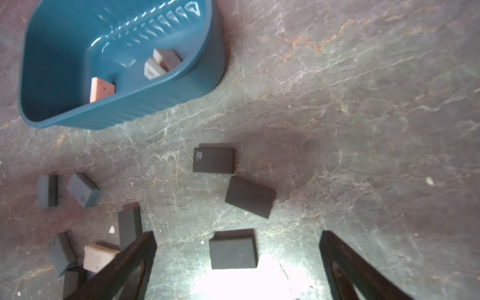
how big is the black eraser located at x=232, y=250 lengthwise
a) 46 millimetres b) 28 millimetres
a
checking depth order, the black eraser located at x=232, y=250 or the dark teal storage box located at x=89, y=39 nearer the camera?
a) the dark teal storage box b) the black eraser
b
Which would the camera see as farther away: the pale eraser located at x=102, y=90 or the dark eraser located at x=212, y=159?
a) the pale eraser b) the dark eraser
a
